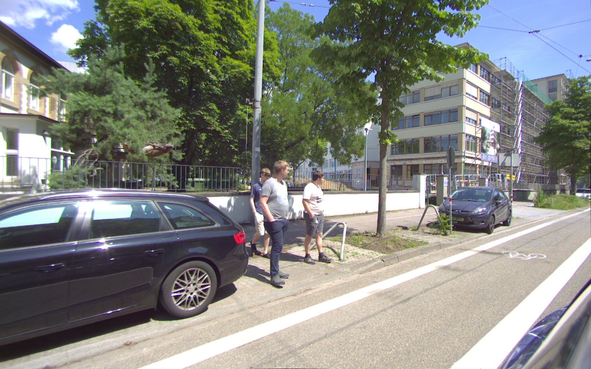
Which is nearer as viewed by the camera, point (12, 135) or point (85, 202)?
point (85, 202)

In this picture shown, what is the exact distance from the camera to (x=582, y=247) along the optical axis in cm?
721

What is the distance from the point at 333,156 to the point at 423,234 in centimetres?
1845

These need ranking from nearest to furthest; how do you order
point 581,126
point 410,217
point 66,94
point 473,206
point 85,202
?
point 85,202
point 473,206
point 66,94
point 410,217
point 581,126

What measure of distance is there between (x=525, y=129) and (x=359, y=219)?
66197mm

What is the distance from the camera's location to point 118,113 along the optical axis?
11.0 m

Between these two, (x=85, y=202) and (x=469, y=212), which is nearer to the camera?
(x=85, y=202)

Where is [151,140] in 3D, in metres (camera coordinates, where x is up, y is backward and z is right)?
(1.46, -11.29, -5.18)

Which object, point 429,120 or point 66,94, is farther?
point 429,120

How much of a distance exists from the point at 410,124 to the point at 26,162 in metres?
50.4

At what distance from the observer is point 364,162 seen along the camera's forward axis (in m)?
66.2

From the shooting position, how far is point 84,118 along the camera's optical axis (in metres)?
10.6

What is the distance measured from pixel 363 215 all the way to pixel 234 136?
10.1 metres

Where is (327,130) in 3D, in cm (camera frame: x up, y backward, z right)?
(335, -2126, 247)

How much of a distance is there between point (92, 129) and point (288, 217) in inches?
363

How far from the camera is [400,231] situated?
9037 mm

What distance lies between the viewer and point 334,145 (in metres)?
24.7

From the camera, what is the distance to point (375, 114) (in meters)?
7.99

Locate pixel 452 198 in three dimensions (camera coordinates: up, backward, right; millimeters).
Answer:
(-525, -9600, 5066)

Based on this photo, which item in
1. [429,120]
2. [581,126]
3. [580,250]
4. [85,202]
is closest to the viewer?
[85,202]

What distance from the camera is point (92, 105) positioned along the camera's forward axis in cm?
1069

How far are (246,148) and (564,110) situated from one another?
30176 millimetres

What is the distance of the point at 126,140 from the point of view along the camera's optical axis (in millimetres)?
9044
